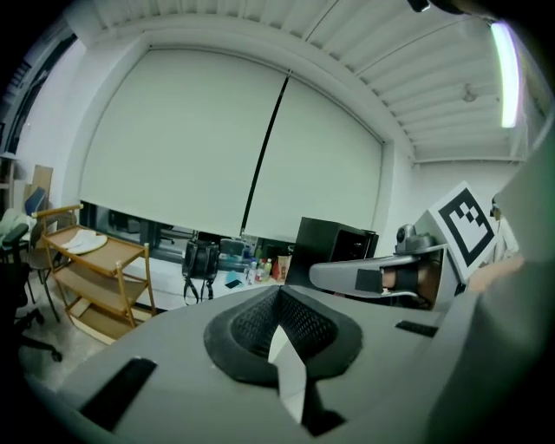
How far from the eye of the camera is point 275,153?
100.5cm

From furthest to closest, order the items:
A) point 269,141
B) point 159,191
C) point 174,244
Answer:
point 174,244 → point 269,141 → point 159,191

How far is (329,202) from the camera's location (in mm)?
1267

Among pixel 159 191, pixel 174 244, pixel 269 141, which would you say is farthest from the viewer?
pixel 174 244

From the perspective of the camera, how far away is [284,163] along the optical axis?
1043mm

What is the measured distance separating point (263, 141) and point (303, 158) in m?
0.387

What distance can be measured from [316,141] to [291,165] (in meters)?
0.389

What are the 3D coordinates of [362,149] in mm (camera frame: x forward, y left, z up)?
(1380, -1057, 909)

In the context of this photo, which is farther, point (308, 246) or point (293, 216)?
point (293, 216)

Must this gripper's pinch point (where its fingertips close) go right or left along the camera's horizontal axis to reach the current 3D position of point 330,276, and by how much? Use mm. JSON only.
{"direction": "right", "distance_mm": 43}

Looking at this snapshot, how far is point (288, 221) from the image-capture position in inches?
44.49

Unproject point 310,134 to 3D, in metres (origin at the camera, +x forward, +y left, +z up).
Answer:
(1.093, -0.286, 0.816)

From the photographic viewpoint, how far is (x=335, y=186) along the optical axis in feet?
4.165

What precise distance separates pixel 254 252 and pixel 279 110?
1.440 metres

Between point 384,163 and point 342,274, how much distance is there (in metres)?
2.225

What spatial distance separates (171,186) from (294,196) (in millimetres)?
970

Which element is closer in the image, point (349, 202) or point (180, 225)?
point (180, 225)

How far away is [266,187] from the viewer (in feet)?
3.348

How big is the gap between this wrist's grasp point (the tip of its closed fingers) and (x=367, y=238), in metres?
0.853

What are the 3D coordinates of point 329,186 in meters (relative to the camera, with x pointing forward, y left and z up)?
(1.243, -0.493, 0.341)

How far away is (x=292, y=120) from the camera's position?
101.3 cm

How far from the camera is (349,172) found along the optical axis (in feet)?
4.363

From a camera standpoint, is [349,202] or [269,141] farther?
[349,202]

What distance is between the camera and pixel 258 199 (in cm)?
101.2

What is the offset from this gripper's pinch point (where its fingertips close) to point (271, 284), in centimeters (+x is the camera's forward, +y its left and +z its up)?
(95.5, 7.7, -49.4)

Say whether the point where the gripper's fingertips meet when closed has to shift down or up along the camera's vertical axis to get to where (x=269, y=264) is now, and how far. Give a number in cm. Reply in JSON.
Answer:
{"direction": "down", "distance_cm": 31.4}

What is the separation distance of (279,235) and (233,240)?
32.00 inches
